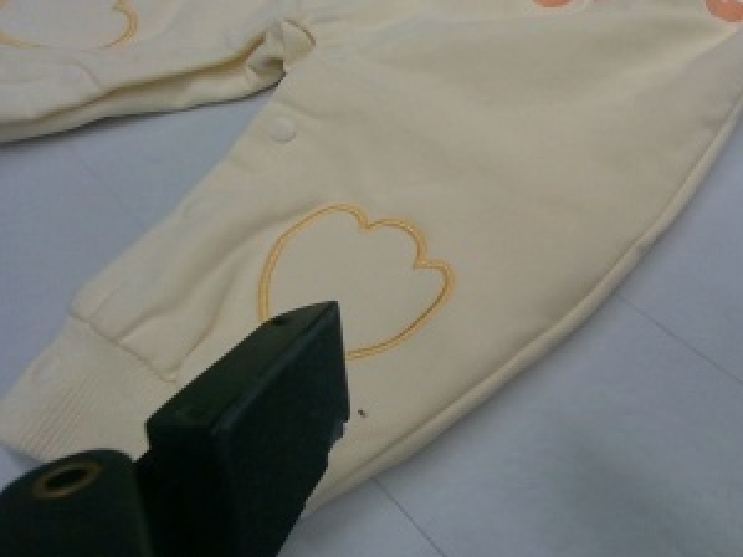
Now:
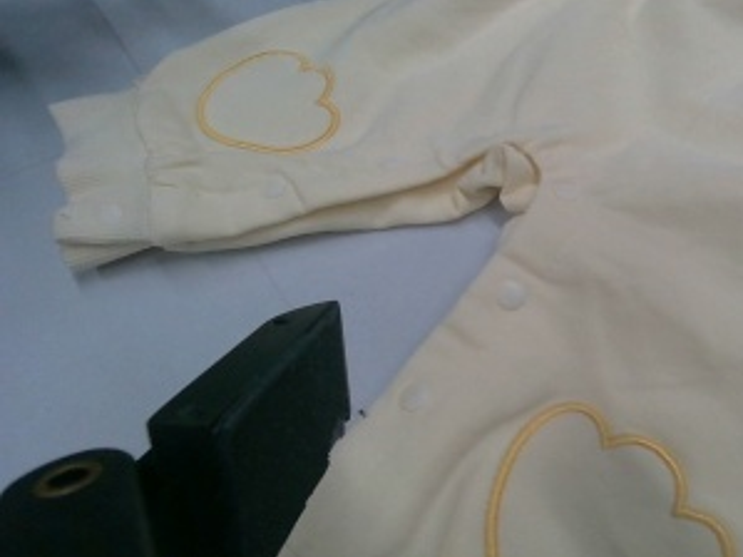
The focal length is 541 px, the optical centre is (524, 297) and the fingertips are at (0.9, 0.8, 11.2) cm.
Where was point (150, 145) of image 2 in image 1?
out of view
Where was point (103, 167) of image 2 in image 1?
out of view
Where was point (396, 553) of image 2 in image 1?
[171, 308]
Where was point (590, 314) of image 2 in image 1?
[351, 138]
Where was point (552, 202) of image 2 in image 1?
[323, 60]
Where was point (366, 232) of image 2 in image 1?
[168, 113]
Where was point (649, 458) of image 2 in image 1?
[398, 233]
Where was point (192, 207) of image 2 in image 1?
out of view
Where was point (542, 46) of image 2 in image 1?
out of view
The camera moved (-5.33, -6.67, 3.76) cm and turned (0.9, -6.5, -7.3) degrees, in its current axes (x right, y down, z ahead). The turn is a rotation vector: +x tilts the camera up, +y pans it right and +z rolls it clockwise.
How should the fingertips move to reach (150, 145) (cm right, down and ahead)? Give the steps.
Same point in image 1: out of view, so can't triangulate
Depth: about 20.6 cm
Right of the camera: about -14.4 cm
Down from the camera: about -5.8 cm
From the fingertips = (right, down, depth) - fingertips = (-14.4, -5.8, 20.6) - (0.9, 0.8, 11.2) = (-15.3, -6.6, 9.4) cm
If I closed now, would that point be between the fingertips? no
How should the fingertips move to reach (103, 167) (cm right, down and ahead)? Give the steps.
Same point in image 1: out of view, so can't triangulate
Depth: about 20.0 cm
Right of the camera: about -15.8 cm
Down from the camera: about -4.8 cm
From the fingertips = (right, down, depth) - fingertips = (-15.8, -4.8, 20.0) - (0.9, 0.8, 11.2) = (-16.7, -5.6, 8.8) cm
If I closed now, would that point be between the fingertips? no
